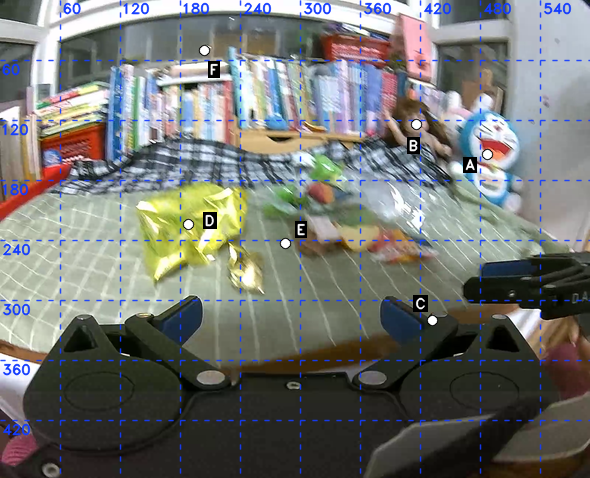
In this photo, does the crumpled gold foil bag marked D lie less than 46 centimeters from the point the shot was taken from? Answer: Yes
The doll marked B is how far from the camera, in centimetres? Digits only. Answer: 65.7
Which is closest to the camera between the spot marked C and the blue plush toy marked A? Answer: spot marked C
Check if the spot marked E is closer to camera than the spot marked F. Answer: Yes
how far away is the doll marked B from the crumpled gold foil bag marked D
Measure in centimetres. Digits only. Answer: 65.2
